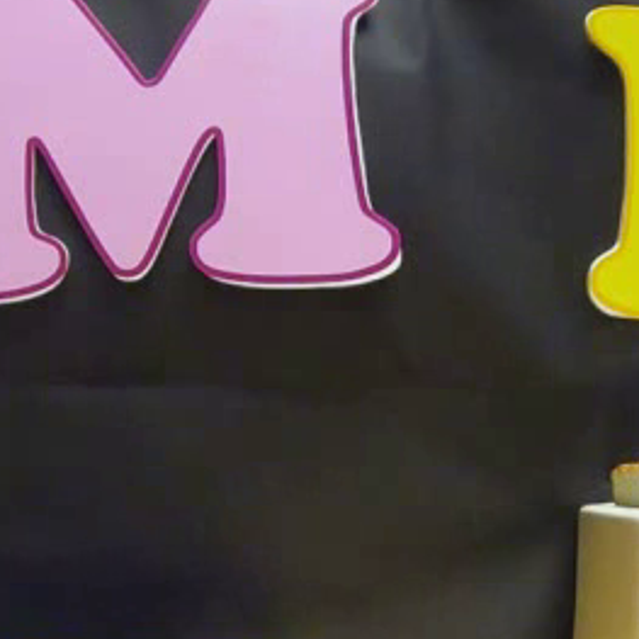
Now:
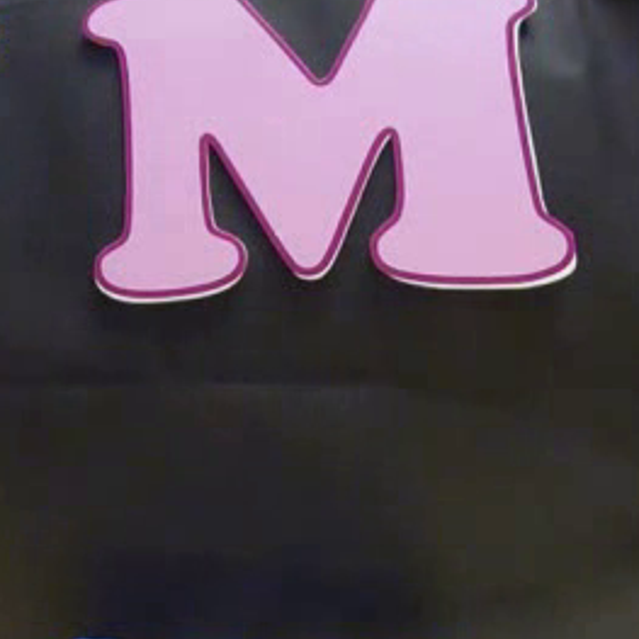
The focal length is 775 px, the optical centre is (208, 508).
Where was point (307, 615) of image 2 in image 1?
[134, 617]
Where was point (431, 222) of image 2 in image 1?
[252, 220]
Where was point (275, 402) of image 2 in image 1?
[96, 403]
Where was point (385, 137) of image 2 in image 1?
[209, 136]
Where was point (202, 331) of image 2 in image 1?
[27, 333]
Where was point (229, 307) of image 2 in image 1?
[52, 309]
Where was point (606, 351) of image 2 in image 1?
[438, 349]
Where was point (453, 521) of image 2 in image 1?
[276, 521]
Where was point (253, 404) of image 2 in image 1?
[75, 406]
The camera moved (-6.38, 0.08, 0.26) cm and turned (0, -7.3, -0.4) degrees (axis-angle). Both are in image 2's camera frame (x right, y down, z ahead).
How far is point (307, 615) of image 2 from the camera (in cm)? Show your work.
Match in image 1: (134, 617)
Lens distortion: too large to triangulate
Estimated depth ≈ 64.4 cm
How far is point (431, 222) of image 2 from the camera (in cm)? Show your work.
Match in image 1: (252, 220)
Lens distortion: too large to triangulate
Estimated depth ≈ 53.2 cm
